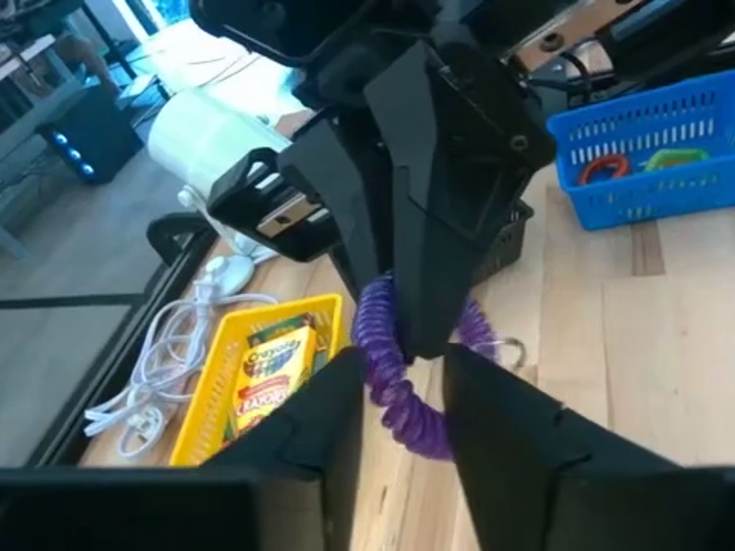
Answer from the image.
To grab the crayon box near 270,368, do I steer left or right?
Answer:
Left
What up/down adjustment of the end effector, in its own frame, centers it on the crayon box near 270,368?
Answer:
Down by 0.141 metres
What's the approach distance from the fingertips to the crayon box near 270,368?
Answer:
0.244 metres
